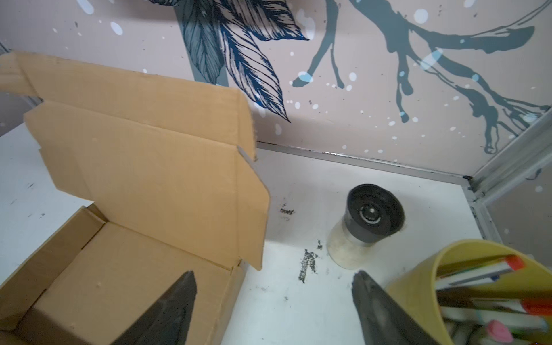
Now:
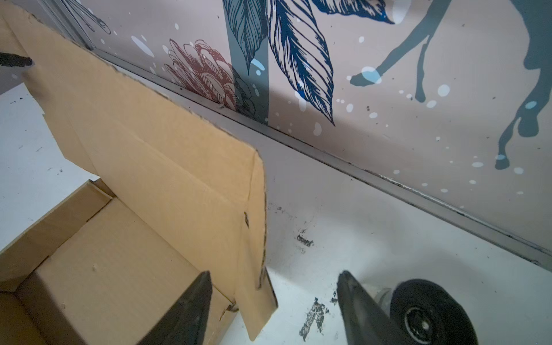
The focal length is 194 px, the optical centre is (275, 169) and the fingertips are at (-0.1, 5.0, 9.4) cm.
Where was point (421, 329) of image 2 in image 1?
[370, 213]
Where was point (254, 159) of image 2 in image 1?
[240, 94]
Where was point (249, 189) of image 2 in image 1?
[238, 121]
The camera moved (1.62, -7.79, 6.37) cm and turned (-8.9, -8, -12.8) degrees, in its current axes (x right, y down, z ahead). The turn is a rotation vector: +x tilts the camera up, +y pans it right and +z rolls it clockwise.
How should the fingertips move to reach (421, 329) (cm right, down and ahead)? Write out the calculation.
In image 1: (370, 213)
Lens distortion: small
With the camera's turn undone = (370, 213) rotated by (8.9, 8, 12.8) degrees = (393, 208)
Shift in y = 208 - 329 = -121 px
Pixels from centre = 208 - 169 = 39 px
Depth = (focal length · move down - pixels from centre · move ahead) / shift = (194 · (-7.79) - 39 · 6.37) / (-121) = (-1511.26 - 248.43) / (-121) = -1759.69 / (-121) = 14.5 cm
Right of the camera ≈ 10.9 cm
Down from the camera ≈ 11.2 cm
From the fingertips = (right, down, depth) - fingertips = (10.9, 11.2, 14.5) - (-0.1, 5.0, 9.4) = (11.0, 6.2, 5.1) cm
Would closing now pinch that exact spot? no
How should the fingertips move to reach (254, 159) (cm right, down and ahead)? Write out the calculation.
In image 1: (240, 94)
Lens distortion: small, but non-square pixels can throw off triangulation
Depth by eye ≈ 8.3 cm
Right of the camera = (x - centre x) · depth / focal length = (254 - 275) · 8.3 / 194 = -0.9 cm
Down from the camera = (y - centre y) · depth / focal length = (159 - 169) · 8.3 / 194 = -0.4 cm
From the fingertips = (right, down, depth) - fingertips = (-0.9, -0.4, 8.3) - (-0.1, 5.0, 9.4) = (-0.8, -5.4, -1.1) cm
Would closing now pinch that exact spot? no
